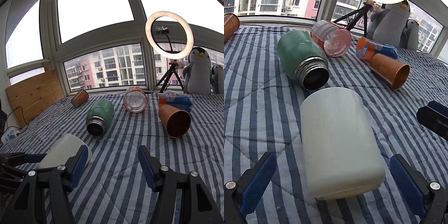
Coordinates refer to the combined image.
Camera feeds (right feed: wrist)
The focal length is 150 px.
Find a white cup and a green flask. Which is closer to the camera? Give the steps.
White cup: at (340, 142), depth ≈ 10.9 cm
Green flask: at (303, 59), depth ≈ 21.4 cm
Depths: 10.9 < 21.4
Closer to the camera: white cup
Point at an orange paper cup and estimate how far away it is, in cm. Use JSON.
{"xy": [391, 70], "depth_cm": 30.7}
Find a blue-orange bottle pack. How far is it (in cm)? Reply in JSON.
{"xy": [375, 48], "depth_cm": 37.8}
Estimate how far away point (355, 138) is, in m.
0.11
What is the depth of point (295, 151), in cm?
16.5
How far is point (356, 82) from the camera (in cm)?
30.9
